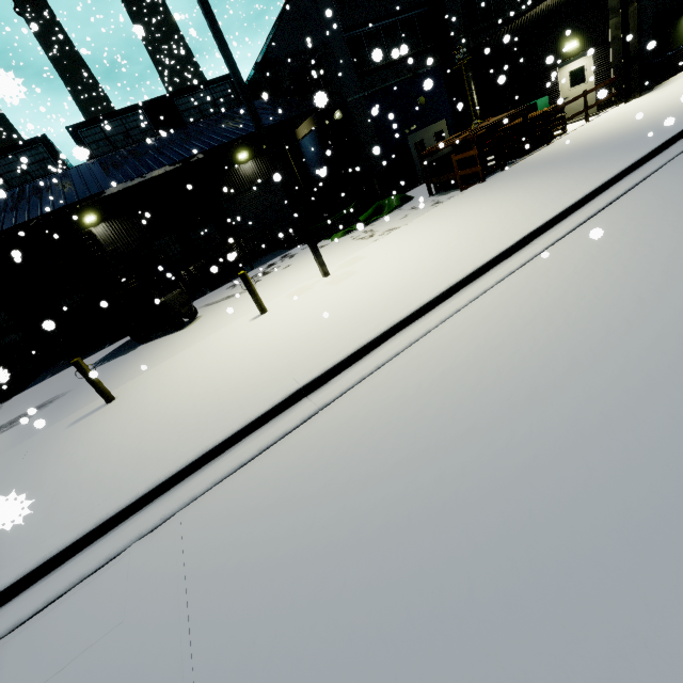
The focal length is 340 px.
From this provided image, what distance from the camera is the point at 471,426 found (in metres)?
3.35

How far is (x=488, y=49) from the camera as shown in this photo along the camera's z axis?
10.9 m

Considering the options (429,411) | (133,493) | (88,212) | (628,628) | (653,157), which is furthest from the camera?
(88,212)

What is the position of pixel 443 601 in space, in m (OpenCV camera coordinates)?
(0.66, 1.68, 2.21)

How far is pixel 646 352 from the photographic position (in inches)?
128

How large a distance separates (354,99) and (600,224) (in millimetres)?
14974

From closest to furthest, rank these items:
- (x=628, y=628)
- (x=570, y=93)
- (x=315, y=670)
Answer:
1. (x=628, y=628)
2. (x=315, y=670)
3. (x=570, y=93)

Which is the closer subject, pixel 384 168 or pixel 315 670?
pixel 315 670

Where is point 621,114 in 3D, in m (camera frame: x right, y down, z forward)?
(10.24, -8.29, 12.48)

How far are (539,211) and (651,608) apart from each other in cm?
712

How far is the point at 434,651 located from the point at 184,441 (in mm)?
3977

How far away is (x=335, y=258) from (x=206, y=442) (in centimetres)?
866

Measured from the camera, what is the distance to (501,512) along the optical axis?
99.7 inches

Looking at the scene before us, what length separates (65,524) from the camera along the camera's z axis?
14.0 ft

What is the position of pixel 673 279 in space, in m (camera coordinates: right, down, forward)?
(3.89, -0.73, 3.99)

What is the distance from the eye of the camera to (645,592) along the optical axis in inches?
73.8

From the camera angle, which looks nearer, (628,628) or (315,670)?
(628,628)

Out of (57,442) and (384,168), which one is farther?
(384,168)

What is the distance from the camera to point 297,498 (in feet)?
11.3

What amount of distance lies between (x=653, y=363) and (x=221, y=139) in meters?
18.7

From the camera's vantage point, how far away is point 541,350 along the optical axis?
12.6 feet

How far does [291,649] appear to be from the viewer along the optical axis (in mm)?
2324

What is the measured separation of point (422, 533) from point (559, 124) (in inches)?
646
